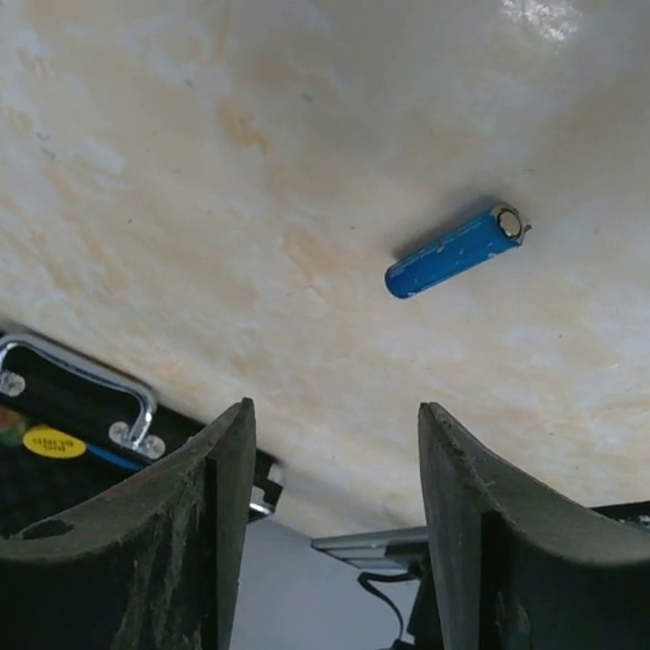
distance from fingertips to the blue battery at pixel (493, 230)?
About 5.8 centimetres.

